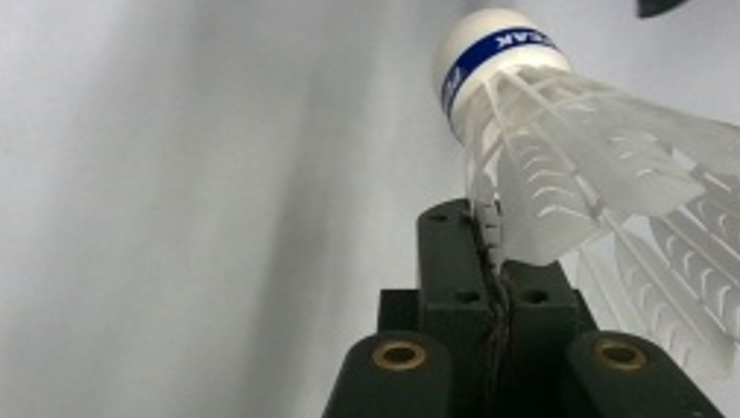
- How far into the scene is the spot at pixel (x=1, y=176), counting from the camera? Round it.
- Approximately 21cm.
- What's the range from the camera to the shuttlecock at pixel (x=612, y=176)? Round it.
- Approximately 8cm.
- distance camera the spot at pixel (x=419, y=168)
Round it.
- Approximately 22cm.
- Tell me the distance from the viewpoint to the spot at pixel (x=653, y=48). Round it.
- Approximately 25cm.
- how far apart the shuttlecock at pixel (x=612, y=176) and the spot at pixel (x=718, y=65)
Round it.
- Approximately 22cm.
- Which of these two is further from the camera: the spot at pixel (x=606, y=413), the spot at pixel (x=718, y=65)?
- The spot at pixel (x=718, y=65).
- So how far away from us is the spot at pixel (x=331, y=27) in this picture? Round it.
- Approximately 24cm.
